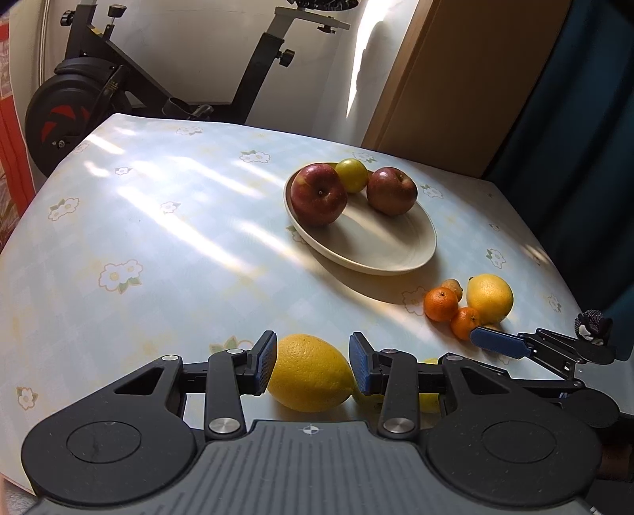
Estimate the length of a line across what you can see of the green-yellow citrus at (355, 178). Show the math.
Real size: about 4.5 cm
Edge pixels: (345, 159), (362, 189)
Size in pixels = sqrt((362 - 345)^2 + (189 - 159)^2) = 34 px
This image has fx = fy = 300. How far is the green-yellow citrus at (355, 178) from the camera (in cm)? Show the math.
Depth = focal length * real size / size in pixels = 300 * 4.5 / 34 = 39.7 cm
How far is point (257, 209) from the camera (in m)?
0.332
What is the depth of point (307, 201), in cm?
29.3
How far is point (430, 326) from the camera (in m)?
0.287
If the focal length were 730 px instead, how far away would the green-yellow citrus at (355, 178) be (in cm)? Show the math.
Depth = focal length * real size / size in pixels = 730 * 4.5 / 34 = 96.6 cm
